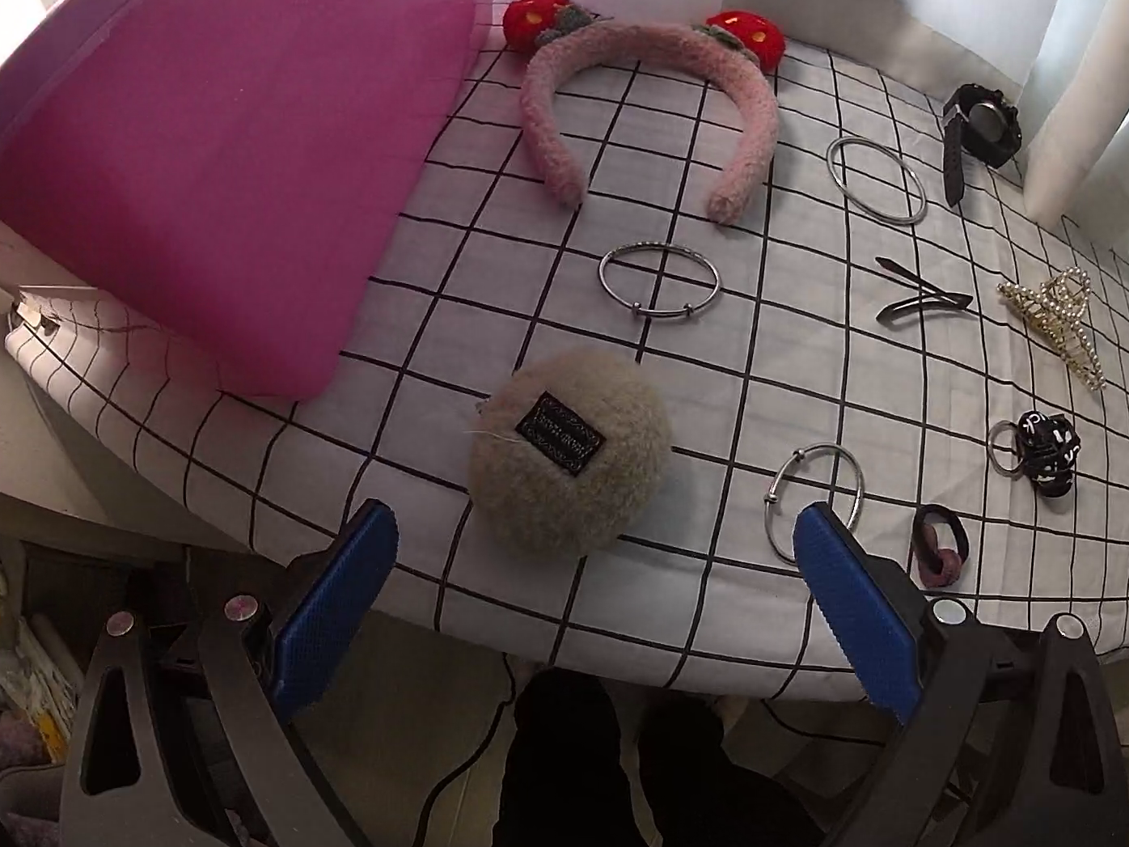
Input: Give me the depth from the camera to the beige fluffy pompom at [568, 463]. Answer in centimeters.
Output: Looks like 15.3 cm.
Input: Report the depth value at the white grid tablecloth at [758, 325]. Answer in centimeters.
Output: I'd say 21.7 cm.
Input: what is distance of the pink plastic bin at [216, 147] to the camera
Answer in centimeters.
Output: 8.8 cm from the camera.
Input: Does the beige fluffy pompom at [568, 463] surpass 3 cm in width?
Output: yes
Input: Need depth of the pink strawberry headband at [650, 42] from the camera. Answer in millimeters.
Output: Around 270 mm.
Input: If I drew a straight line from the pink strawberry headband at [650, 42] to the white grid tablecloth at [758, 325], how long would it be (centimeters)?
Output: About 20.2 cm, straight-line.
